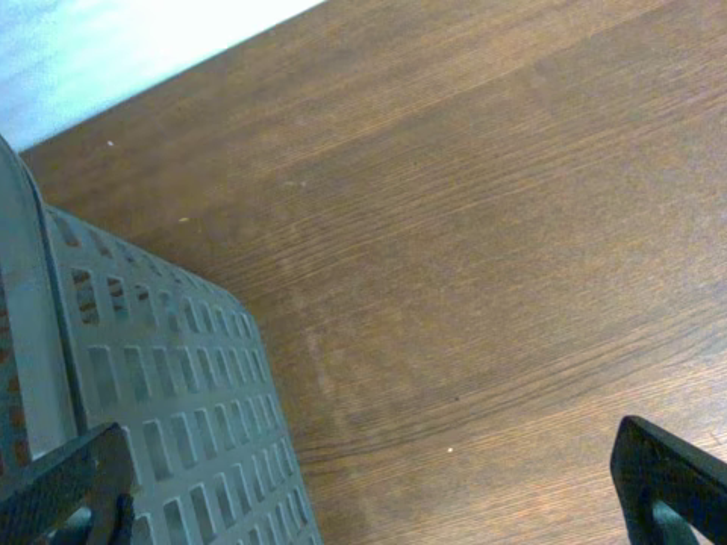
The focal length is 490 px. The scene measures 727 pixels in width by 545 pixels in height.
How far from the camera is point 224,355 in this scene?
341 millimetres

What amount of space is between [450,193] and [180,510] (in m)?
0.313

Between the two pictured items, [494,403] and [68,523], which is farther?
[494,403]

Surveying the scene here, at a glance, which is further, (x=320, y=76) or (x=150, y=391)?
(x=320, y=76)

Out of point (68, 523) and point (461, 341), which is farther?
point (461, 341)

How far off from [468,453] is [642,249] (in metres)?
0.213

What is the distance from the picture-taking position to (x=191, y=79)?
50.7cm

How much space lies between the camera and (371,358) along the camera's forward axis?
42.3cm

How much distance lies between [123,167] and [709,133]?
1.771ft

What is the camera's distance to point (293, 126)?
1.549ft

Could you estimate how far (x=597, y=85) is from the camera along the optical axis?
1.337 ft

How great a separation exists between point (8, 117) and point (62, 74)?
0.084 metres

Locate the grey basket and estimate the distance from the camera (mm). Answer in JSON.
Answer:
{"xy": [115, 377], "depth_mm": 210}

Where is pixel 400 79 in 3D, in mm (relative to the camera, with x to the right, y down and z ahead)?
(34, -178, 452)

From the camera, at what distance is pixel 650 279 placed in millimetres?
377

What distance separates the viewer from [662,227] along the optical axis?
0.380m

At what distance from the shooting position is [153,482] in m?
0.209

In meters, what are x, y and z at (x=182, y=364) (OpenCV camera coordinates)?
(-0.099, 0.050, 0.272)
